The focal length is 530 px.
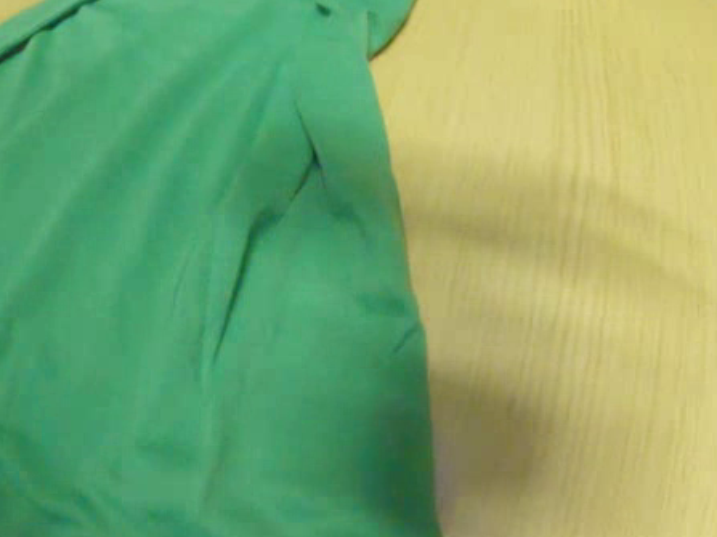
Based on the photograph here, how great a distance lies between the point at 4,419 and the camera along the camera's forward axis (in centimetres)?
12.9

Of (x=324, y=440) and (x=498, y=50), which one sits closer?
(x=324, y=440)

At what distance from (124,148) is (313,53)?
0.090 metres

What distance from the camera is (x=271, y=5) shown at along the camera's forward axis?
0.233 meters

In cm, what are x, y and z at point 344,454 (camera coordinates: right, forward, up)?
(-0.4, 12.5, -5.4)

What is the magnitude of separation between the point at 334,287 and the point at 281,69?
0.119m

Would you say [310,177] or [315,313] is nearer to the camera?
[315,313]

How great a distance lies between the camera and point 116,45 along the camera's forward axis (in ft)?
0.721

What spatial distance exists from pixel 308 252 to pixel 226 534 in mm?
95

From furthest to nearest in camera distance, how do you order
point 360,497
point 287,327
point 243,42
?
point 243,42 → point 287,327 → point 360,497

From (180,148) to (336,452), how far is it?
133 mm

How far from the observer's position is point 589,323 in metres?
0.147

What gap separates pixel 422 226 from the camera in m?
0.165

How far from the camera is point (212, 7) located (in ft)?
0.769

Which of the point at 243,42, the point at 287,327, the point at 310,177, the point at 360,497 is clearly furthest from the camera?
the point at 243,42

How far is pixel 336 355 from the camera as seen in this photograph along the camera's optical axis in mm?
138

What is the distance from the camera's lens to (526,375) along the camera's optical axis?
13.9 centimetres

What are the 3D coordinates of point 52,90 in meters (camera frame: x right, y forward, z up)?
(-0.145, 0.205, 0.107)

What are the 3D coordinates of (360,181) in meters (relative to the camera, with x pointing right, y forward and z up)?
(0.001, 0.168, 0.033)

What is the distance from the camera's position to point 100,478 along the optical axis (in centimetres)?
12.2

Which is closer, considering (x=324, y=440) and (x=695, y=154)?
(x=324, y=440)

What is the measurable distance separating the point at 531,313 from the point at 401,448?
61 millimetres

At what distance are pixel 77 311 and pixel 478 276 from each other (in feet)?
0.416
